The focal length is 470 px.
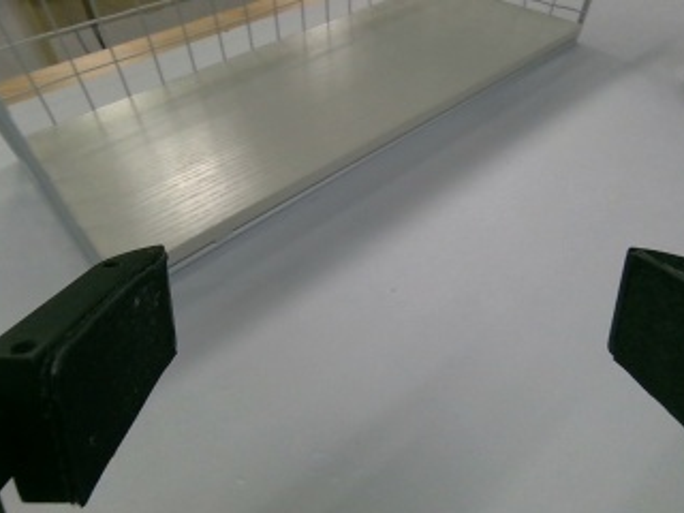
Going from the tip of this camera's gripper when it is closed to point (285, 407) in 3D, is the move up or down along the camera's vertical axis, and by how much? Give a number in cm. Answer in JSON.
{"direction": "down", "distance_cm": 5.6}

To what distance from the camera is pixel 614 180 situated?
0.262 meters

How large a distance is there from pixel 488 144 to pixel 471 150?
0.53 inches

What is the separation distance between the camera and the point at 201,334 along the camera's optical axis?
201mm

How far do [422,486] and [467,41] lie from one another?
32.2cm

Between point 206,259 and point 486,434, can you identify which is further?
point 206,259

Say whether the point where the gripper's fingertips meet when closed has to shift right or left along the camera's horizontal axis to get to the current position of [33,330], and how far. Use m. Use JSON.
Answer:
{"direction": "left", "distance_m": 0.053}

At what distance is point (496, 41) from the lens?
1.163 ft

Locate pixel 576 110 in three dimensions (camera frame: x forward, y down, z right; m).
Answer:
(0.311, -0.099, 0.158)

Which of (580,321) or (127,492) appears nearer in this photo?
(127,492)

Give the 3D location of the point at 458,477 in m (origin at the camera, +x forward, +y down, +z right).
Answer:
(0.159, 0.077, 0.040)

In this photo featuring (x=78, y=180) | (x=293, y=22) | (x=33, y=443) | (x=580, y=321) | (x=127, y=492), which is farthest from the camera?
(x=293, y=22)

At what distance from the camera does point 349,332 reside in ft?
0.657

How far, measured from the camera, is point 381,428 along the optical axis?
0.172m

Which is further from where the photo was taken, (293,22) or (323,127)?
(293,22)

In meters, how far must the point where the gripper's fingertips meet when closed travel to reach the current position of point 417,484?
0.091

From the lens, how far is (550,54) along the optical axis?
363 millimetres

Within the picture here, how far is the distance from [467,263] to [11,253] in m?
0.231

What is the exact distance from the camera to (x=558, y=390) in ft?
0.588

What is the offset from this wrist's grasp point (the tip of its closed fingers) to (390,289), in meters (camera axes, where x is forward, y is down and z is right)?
(0.104, 0.013, 0.012)

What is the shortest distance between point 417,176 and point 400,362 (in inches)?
4.81

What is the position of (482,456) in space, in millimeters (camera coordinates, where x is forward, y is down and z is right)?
(164, 71, 50)

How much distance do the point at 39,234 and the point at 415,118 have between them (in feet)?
0.733

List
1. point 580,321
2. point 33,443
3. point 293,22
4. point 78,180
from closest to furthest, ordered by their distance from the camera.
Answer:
point 33,443 → point 580,321 → point 78,180 → point 293,22

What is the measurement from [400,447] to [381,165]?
0.166m

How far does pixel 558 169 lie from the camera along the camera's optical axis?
0.885 ft

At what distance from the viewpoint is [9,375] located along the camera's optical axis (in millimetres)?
58
